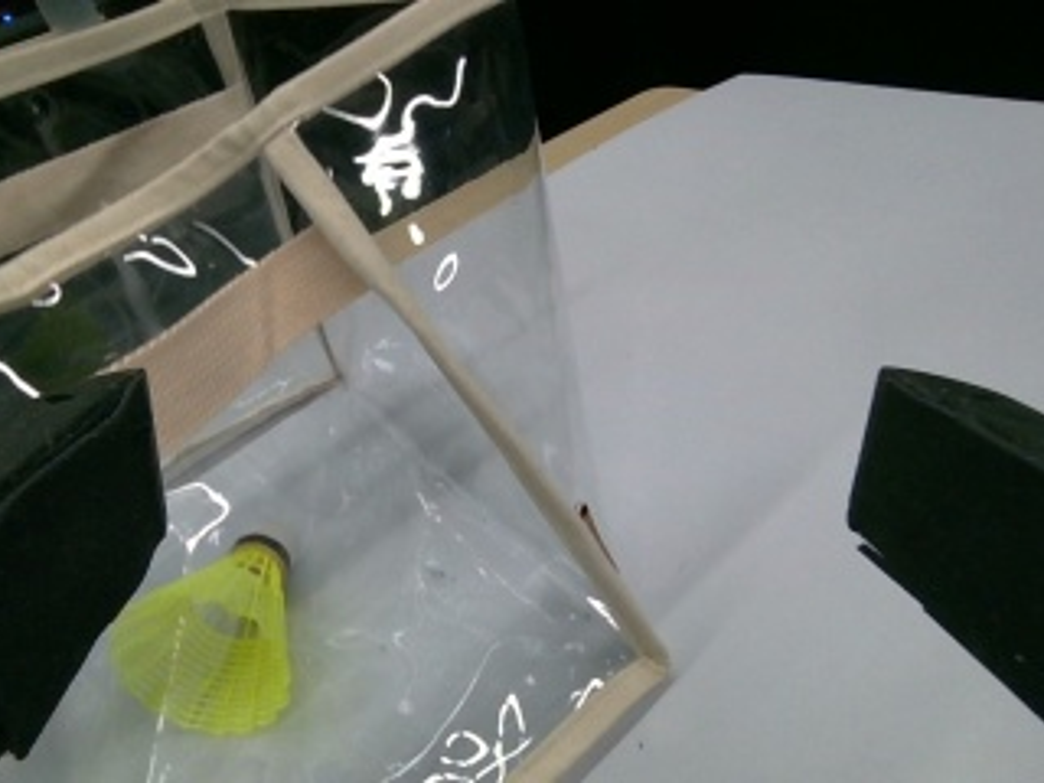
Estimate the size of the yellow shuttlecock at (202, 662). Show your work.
Physical size ≈ 6.7 cm
Edge pixels: (196, 573), (207, 733)
Apparent size = √((207 - 196)² + (733 - 573)²) = 160 px
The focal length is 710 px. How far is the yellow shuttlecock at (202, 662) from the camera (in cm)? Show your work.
Depth = focal length × physical size / apparent size = 710 × 6.7 / 160 = 29.7 cm
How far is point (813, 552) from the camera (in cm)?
26.5
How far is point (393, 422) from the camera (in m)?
0.37
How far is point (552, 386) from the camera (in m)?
0.37
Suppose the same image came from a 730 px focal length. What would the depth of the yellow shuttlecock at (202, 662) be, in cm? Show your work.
Depth = focal length × physical size / apparent size = 730 × 6.7 / 160 = 30.6 cm
